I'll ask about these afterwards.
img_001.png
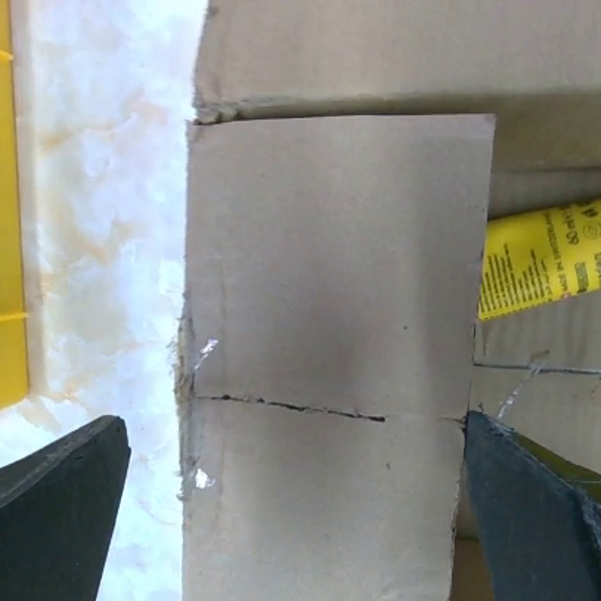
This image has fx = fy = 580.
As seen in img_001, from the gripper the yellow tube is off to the right.
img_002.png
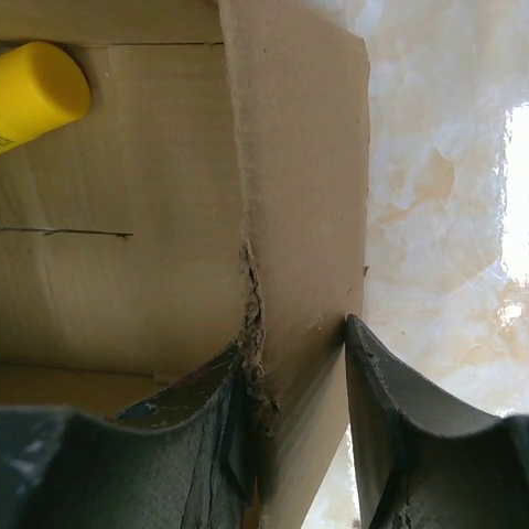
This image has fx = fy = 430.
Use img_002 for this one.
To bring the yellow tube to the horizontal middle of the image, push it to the right.
